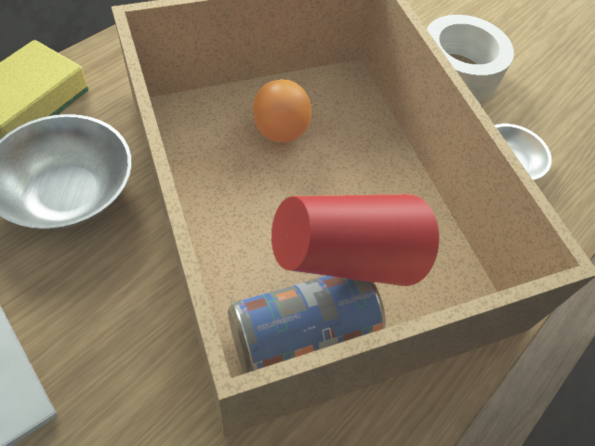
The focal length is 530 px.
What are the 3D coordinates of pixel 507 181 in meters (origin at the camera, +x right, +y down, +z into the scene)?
(0.185, -0.037, 0.472)

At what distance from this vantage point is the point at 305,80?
663mm

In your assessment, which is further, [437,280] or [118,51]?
[118,51]

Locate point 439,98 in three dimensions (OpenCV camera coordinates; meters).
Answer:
(0.144, -0.127, 0.542)

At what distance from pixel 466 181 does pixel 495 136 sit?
65mm

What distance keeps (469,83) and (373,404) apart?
0.397m

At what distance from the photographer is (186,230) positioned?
39.9 cm

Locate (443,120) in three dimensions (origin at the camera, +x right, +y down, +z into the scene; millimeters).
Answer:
(149, -104, 543)

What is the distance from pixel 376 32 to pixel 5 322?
496mm

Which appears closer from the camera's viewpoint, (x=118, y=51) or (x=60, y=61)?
(x=60, y=61)

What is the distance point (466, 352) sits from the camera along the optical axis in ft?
1.623

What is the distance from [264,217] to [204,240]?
0.216ft

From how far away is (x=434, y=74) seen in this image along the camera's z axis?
1.769ft

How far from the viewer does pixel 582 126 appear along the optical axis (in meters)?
0.667

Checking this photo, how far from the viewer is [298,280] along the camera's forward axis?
1.693 ft

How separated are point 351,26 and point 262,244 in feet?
0.974

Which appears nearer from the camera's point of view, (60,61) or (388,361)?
(388,361)

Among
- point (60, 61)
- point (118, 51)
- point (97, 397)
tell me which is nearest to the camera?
point (97, 397)

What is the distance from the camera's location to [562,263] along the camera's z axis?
16.96 inches

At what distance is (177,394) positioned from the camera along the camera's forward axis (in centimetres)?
45.2

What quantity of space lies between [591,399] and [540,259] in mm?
812

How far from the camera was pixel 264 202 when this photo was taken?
561mm

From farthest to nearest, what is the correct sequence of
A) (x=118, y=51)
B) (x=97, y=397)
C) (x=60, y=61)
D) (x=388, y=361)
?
(x=118, y=51)
(x=60, y=61)
(x=97, y=397)
(x=388, y=361)
